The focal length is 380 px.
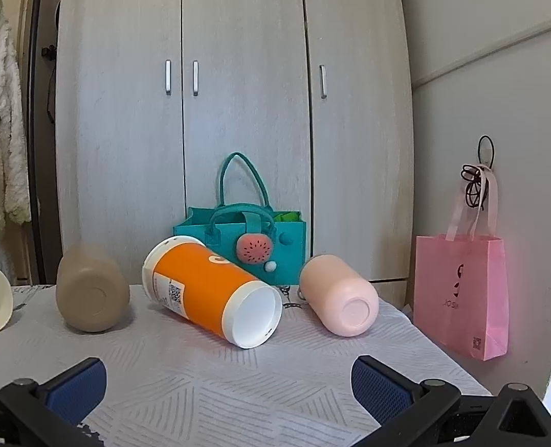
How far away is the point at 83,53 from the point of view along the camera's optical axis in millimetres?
859

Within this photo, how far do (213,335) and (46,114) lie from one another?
1144 mm

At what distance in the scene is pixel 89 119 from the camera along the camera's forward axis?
890 mm

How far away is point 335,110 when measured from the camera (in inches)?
41.32

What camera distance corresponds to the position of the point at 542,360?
592mm

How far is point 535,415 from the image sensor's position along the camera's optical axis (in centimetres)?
6.5

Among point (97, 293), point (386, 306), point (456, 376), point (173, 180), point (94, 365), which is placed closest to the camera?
point (94, 365)

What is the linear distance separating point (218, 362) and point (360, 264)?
2.930ft

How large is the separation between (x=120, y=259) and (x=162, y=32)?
629 mm

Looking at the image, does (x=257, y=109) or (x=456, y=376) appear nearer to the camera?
(x=456, y=376)

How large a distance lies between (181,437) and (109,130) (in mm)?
888

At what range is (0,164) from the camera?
787 mm

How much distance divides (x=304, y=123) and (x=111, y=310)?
0.83m

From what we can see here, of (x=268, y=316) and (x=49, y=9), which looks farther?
(x=49, y=9)

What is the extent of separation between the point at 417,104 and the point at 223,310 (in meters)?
1.07

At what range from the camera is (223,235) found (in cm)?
80.7

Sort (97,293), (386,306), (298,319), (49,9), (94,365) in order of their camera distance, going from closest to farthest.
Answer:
(94,365), (97,293), (298,319), (386,306), (49,9)

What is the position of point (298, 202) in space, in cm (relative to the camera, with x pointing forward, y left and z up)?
(105.2, -6.2, 5.9)

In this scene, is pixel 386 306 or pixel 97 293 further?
pixel 386 306

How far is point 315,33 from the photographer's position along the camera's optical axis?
100.8 cm

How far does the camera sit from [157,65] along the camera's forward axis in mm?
916

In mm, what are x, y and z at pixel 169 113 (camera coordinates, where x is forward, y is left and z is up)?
(940, 267, 292)

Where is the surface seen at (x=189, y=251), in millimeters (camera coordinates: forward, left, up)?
(368, 85, -27)
